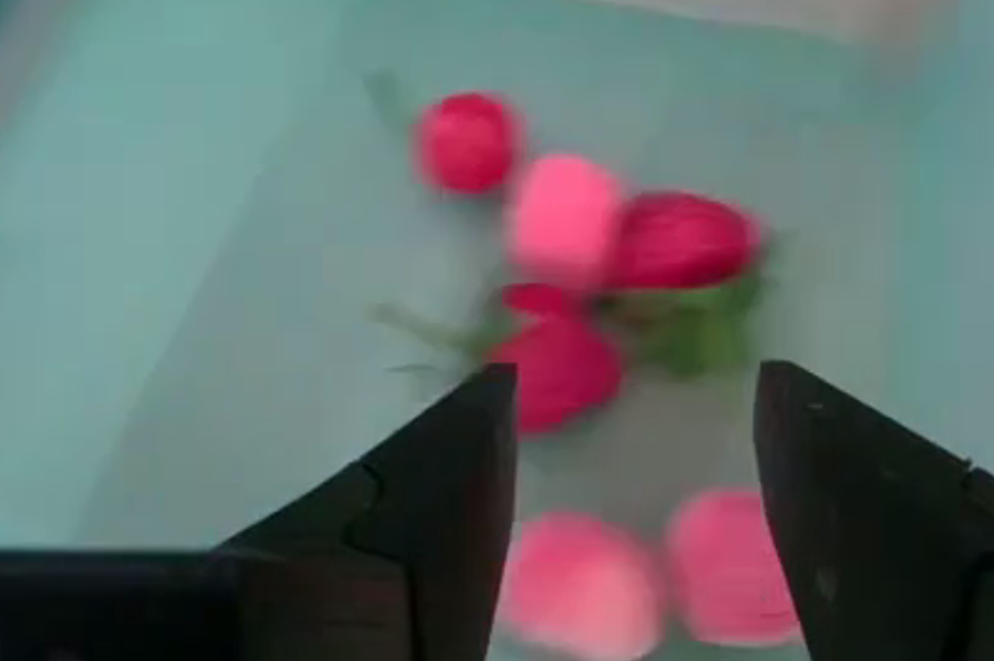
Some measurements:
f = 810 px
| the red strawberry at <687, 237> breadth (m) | 0.028 |
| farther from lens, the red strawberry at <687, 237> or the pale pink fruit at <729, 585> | red strawberry |
